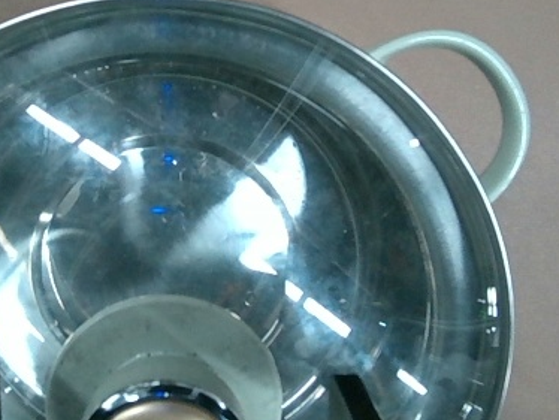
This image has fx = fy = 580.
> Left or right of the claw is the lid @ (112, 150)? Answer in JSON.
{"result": "left"}
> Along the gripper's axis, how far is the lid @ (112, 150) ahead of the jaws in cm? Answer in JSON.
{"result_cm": 9.3}
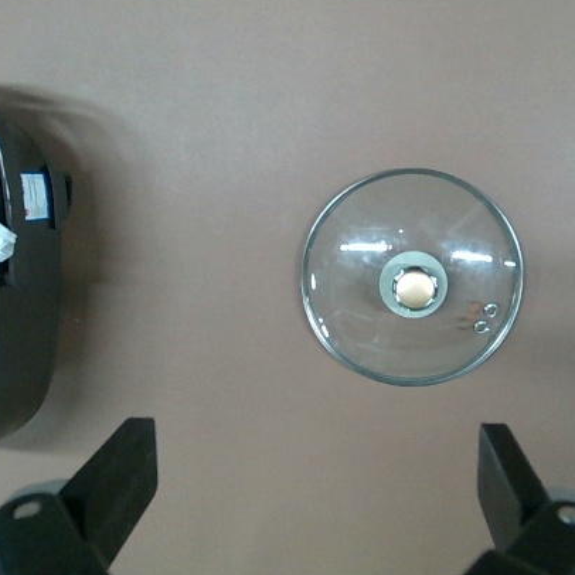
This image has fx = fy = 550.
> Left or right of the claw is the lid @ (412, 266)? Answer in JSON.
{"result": "right"}
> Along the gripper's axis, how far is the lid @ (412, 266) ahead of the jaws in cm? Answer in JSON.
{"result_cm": 38.9}
